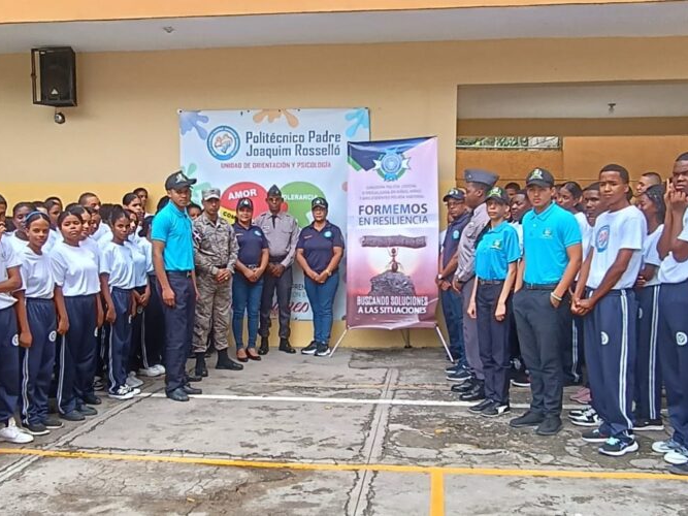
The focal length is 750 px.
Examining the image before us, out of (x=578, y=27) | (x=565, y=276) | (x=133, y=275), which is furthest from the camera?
(x=578, y=27)

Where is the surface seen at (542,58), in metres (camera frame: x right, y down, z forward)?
(2.25, -2.27, 8.52)

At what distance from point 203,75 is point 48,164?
223 cm

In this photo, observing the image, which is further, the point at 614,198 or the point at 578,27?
the point at 578,27

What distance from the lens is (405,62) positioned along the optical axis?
874cm

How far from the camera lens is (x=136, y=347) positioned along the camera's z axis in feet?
24.2

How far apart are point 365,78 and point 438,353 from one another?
3.30 m

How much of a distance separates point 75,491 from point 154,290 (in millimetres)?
3334

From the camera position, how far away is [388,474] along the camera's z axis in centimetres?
460

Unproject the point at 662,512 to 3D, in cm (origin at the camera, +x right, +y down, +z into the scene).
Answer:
(169, 135, 398)

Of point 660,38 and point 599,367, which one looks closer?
point 599,367

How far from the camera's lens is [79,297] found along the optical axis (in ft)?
19.0

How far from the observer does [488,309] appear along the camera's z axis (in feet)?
19.2

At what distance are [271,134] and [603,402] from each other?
5284 mm

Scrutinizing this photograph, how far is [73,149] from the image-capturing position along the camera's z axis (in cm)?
928

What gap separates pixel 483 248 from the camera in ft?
19.2

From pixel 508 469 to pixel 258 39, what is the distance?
5.83 m

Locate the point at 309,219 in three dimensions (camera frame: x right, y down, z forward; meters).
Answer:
(-0.40, -0.46, 8.94)

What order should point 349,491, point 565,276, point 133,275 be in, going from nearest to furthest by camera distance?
1. point 349,491
2. point 565,276
3. point 133,275

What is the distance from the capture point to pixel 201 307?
7.23 metres

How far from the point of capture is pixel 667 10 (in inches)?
291

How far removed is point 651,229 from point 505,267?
1143 millimetres

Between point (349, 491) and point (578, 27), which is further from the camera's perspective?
point (578, 27)
